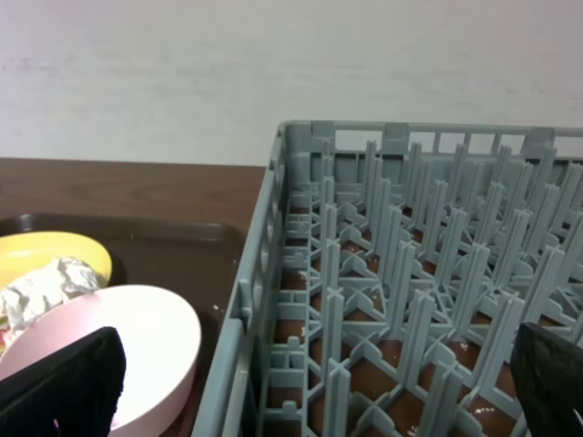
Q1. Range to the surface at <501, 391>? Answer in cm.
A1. The camera is 25.9 cm from the surface at <501, 391>.

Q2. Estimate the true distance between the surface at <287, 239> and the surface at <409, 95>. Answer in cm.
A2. About 29.0 cm, straight-line.

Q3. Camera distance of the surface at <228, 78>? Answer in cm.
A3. I'd estimate 55.0 cm.

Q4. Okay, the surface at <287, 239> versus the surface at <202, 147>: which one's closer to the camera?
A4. The surface at <287, 239> sits closer.

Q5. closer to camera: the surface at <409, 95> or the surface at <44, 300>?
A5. The surface at <44, 300> sits closer.

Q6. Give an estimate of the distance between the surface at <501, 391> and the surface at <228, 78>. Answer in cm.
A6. roughly 48.4 cm

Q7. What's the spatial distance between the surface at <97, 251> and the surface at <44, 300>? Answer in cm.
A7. ~9.8 cm

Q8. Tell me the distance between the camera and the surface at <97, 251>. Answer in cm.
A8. Roughly 39.1 cm.

